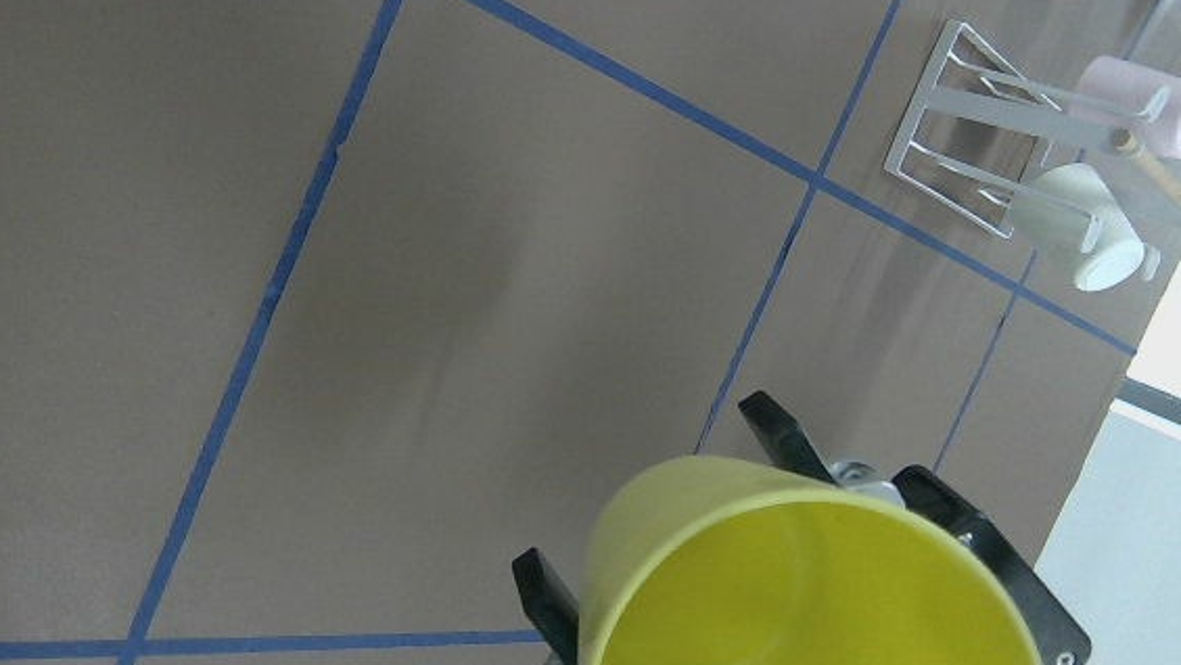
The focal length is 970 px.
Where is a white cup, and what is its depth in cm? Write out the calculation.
Position in the image: (1054, 224)
Opposite edges: (1038, 176), (1115, 282)
Size in the image = √((1115 − 1038)² + (282 − 176)²) = 131 px
Real size ≈ 10.2 cm
Depth = focal length × real size / size in the image = 970 × 10.2 / 131 = 75.5 cm
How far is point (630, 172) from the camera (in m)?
0.632
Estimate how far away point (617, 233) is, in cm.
64.3
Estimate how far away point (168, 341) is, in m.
0.483
